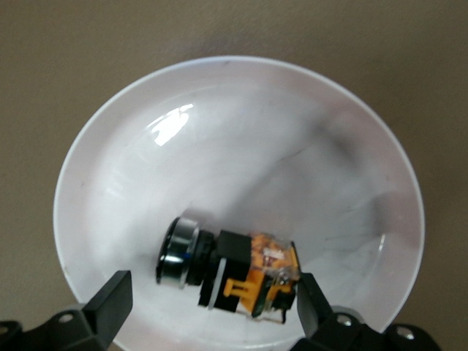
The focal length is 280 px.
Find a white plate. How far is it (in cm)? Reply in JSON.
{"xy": [110, 182], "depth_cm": 15.4}
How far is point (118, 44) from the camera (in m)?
0.137
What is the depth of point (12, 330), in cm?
9.9
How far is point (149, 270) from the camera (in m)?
0.171
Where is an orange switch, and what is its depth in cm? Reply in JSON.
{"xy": [235, 274], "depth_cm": 12.9}
